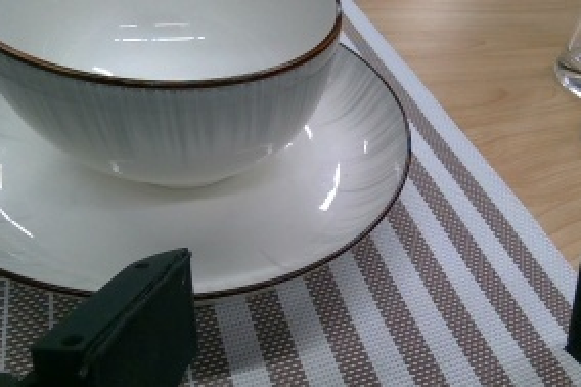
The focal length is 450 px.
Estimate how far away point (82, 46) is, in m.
0.169
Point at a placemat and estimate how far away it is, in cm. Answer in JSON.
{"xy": [383, 375], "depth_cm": 14.9}
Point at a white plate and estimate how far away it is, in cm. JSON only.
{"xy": [46, 220], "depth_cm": 16.3}
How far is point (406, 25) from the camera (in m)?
0.321
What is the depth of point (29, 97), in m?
0.115
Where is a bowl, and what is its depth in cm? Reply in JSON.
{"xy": [170, 87], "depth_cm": 10.8}
